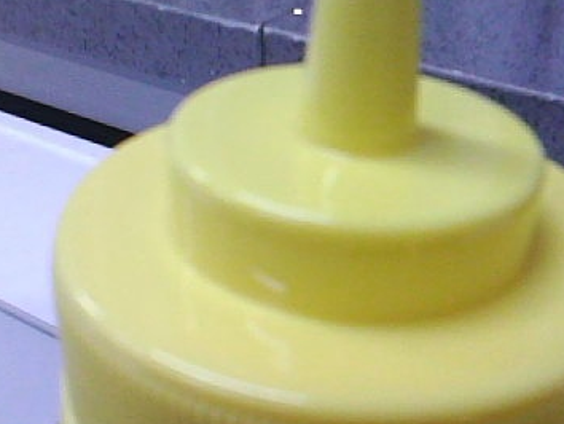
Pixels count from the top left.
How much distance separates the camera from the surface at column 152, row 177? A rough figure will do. About 9 centimeters
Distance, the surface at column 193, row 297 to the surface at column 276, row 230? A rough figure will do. About 1 centimeter
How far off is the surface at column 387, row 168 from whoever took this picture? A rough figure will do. About 7 centimeters
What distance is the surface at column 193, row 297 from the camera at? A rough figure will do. About 7 centimeters
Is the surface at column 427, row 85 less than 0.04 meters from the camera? Nope
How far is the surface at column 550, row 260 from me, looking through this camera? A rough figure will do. About 8 centimeters
